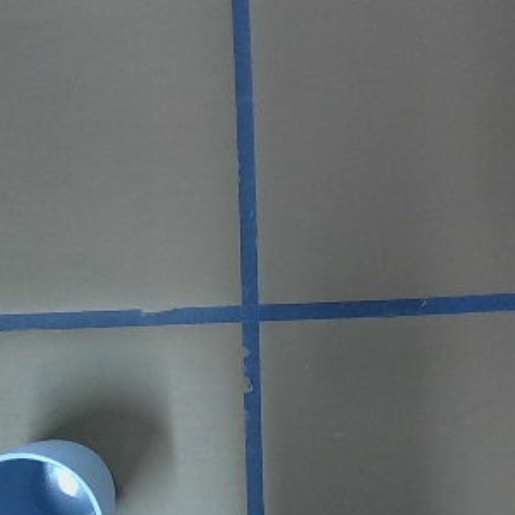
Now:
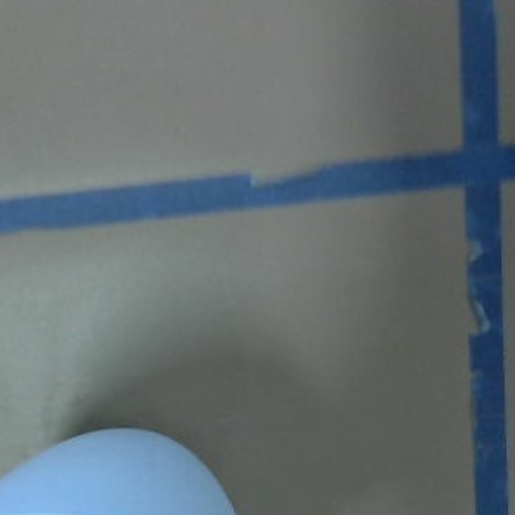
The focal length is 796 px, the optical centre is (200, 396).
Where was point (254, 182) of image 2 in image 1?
[143, 314]
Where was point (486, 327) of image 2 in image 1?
[251, 389]
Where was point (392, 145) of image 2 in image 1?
[208, 301]
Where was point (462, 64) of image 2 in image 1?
[241, 266]
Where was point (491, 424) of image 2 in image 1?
[254, 438]
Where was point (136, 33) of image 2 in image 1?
[90, 242]
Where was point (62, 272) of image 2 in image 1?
[47, 350]
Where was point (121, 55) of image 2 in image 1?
[82, 251]
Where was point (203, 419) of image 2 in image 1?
[112, 427]
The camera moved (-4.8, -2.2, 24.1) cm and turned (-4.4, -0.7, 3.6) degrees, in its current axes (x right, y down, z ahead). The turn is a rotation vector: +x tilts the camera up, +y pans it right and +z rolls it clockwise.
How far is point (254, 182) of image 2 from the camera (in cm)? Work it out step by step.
In image 1: (143, 314)
Lens distortion: small
Without the rotation = (143, 314) rotated by (4.4, 0.7, -3.6) degrees = (145, 255)
Disparity in x = 145 - 254 = -109 px
Pixels from centre = 145 - 200 = -55 px
Depth = (focal length * move right - pixels from centre * move ahead) / disparity = (796 * (-4.8) - (-55) * 24.1) / (-109) = (-3820.8 - (-1325.5)) / (-109) = -2495.3 / (-109) = 22.9 cm
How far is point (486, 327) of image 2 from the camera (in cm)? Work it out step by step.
In image 1: (251, 389)
Lens distortion: small
Without the rotation = (251, 389) rotated by (4.4, 0.7, -3.6) degrees = (259, 324)
Disparity in x = 259 - 486 = -227 px
Pixels from centre = 259 - 200 = 59 px
Depth = (focal length * move right - pixels from centre * move ahead) / disparity = (796 * (-4.8) - 59 * 24.1) / (-227) = (-3820.8 - 1421.9) / (-227) = -5242.7 / (-227) = 23.1 cm
